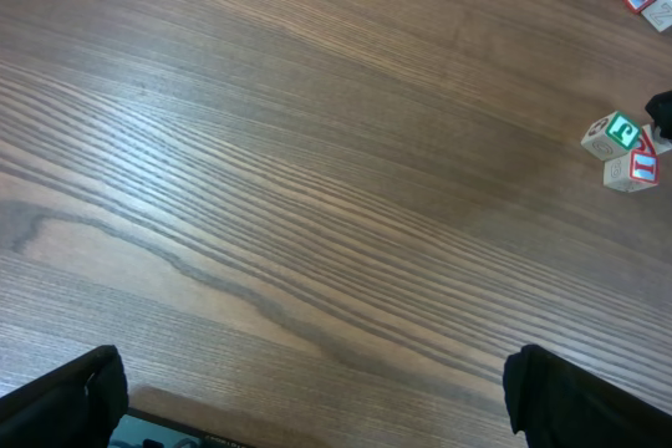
Query: From fingertips to the green-faced cube located at (610,141), what's the distance? Report lengths in centimetres.
Result: 39.9
